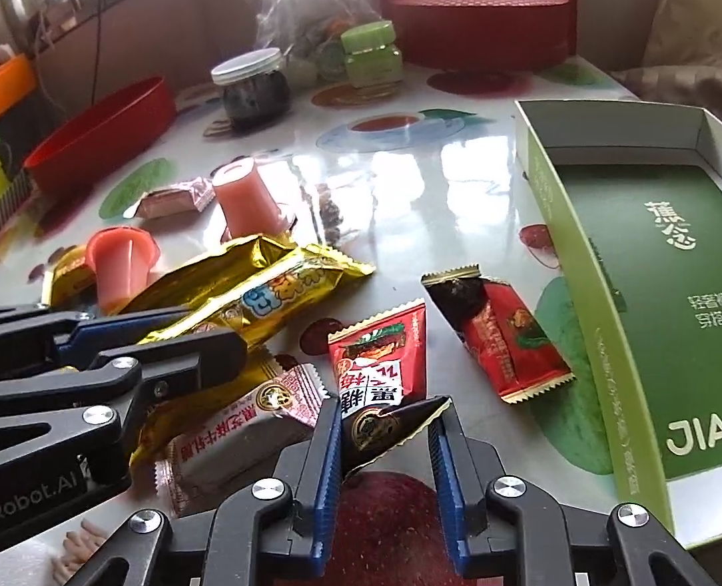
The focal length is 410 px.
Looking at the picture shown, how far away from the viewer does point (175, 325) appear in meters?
0.139

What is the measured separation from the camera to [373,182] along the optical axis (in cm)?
24.2

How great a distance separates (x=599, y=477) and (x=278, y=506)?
103mm

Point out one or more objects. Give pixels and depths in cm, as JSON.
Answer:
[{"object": "red snack packet", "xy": [381, 357], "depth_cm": 12.4}, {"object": "open green box", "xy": [711, 277], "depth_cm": 14.1}]

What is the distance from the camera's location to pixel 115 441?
2.70 inches

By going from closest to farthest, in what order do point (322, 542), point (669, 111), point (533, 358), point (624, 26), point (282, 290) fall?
point (322, 542) → point (533, 358) → point (282, 290) → point (669, 111) → point (624, 26)

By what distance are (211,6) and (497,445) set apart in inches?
25.99

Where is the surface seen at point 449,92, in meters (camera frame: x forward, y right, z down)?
(0.323, 0.076, -0.176)

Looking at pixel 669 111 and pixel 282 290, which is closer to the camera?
pixel 282 290

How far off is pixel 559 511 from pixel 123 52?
761 millimetres

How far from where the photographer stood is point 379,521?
11.7 cm

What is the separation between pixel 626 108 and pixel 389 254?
18.5 centimetres

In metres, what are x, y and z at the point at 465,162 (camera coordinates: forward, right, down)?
(0.240, 0.064, -0.081)

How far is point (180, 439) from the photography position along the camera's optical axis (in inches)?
5.06

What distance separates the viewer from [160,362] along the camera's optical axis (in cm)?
10.7

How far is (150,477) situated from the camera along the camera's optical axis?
140mm

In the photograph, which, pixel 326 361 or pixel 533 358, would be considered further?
pixel 326 361

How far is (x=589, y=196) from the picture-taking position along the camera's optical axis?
7.70 inches
